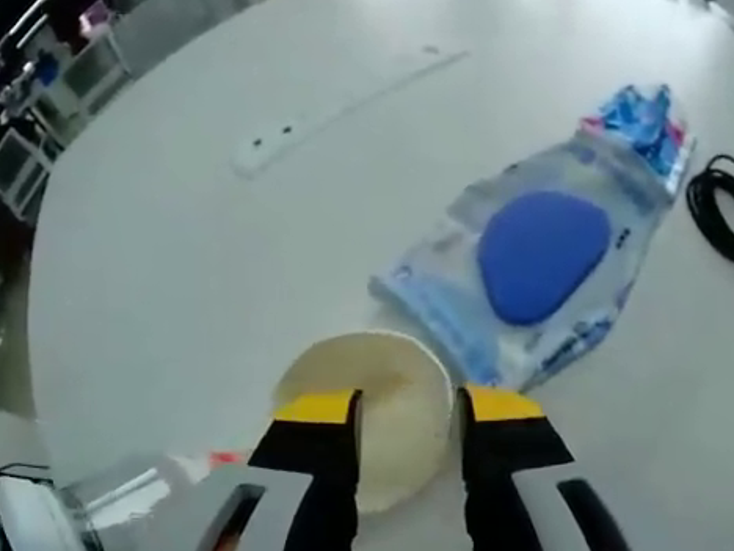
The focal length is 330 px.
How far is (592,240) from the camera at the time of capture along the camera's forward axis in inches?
7.46

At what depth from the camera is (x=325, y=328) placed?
219 millimetres

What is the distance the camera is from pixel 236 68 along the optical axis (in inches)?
16.32

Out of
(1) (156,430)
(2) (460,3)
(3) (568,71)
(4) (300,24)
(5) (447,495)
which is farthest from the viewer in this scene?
(4) (300,24)

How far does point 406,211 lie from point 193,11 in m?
1.048

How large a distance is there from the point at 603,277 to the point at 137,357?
378 millimetres

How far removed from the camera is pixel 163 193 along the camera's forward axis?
31.9cm

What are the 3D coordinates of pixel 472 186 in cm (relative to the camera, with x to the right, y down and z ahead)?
(7.4, -6.2, 21.9)

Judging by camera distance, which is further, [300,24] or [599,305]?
[300,24]

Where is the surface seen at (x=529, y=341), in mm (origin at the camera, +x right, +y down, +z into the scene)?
(95, 41, 178)

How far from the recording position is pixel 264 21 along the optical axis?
497 mm

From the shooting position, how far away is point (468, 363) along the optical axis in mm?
174

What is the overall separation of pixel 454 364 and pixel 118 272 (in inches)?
13.52

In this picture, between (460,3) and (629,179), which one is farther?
(460,3)

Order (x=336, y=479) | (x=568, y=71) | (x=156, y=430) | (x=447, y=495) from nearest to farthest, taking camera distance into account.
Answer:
1. (x=336, y=479)
2. (x=447, y=495)
3. (x=156, y=430)
4. (x=568, y=71)

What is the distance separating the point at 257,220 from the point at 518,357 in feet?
0.733

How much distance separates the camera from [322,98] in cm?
32.4

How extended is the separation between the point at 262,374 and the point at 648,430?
0.862 feet

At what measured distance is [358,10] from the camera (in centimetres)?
42.8

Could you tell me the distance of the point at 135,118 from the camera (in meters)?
0.444

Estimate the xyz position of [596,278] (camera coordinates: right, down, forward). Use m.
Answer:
(0.153, 0.005, 0.185)

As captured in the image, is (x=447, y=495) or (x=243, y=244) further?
(x=243, y=244)

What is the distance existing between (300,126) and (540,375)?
30.4 cm
